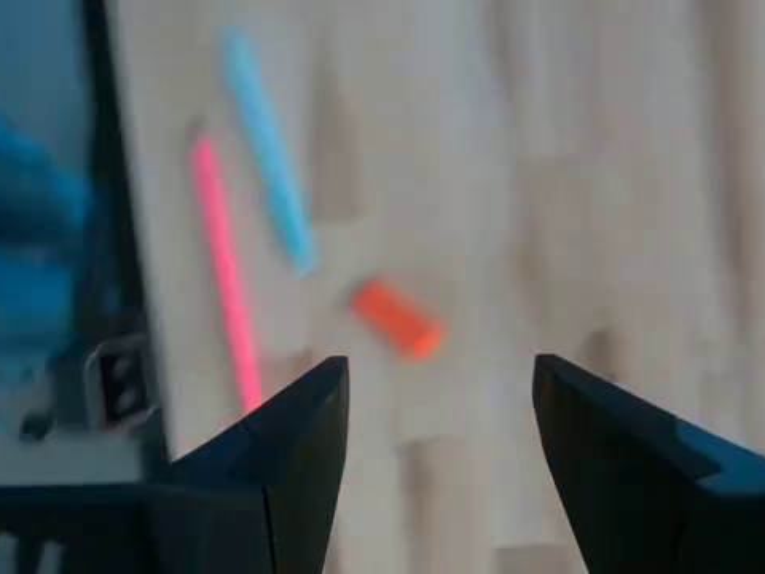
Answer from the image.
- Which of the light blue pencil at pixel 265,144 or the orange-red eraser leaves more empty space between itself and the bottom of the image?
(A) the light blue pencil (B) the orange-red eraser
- A
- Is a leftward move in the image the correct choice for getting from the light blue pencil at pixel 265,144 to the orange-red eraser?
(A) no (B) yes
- A
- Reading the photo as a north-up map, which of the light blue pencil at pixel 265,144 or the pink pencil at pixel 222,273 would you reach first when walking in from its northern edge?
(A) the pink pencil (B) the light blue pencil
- B
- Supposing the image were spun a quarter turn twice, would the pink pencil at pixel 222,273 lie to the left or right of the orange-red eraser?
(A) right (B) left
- A
